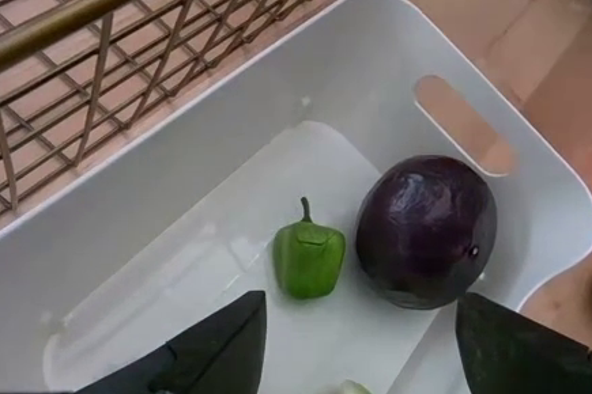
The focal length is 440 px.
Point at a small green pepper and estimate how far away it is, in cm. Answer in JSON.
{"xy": [309, 257], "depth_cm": 18.5}
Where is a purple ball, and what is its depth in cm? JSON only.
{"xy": [425, 230], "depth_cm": 17.5}
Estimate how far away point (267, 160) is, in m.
0.218
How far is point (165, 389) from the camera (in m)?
0.063
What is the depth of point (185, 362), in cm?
7.1
